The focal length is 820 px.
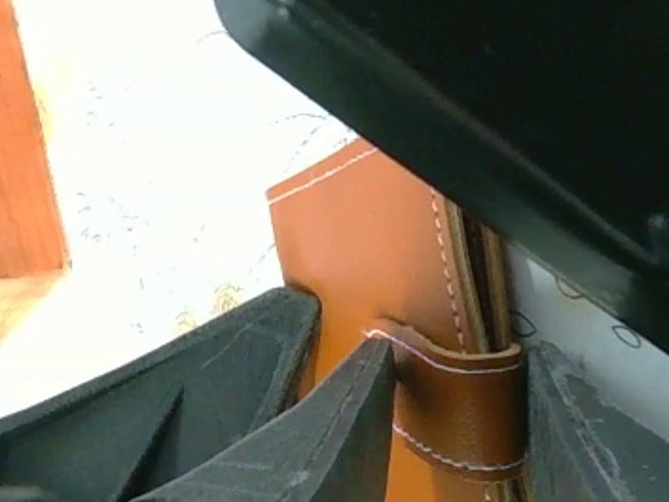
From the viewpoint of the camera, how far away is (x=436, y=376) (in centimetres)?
14.0

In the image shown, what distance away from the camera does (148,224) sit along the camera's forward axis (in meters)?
0.315

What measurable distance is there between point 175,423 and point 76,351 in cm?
25.5

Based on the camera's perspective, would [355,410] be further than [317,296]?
No

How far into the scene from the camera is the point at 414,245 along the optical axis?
15.3 centimetres

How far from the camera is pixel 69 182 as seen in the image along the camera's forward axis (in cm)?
39.2

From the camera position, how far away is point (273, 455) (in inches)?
3.65

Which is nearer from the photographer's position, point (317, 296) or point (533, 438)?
point (533, 438)

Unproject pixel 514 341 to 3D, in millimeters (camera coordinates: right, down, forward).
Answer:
(34, 17, 153)

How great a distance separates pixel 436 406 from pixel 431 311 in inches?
0.71

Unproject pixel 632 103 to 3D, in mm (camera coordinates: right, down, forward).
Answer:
(26, -13, 68)

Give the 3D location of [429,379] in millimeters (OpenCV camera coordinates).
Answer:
(17, 22, 142)

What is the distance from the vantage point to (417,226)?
150mm

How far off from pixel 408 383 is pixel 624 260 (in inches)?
3.39

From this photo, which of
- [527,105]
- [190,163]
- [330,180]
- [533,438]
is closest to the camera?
[527,105]

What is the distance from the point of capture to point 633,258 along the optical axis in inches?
2.58

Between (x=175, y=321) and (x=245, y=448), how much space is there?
0.698 feet

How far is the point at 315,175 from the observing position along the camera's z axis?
18.3cm

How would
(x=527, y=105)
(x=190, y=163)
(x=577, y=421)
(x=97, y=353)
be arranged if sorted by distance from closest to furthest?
(x=527, y=105), (x=577, y=421), (x=190, y=163), (x=97, y=353)

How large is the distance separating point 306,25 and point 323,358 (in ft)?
0.472

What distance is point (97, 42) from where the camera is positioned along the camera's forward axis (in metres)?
0.333

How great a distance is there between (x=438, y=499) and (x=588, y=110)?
0.101 meters
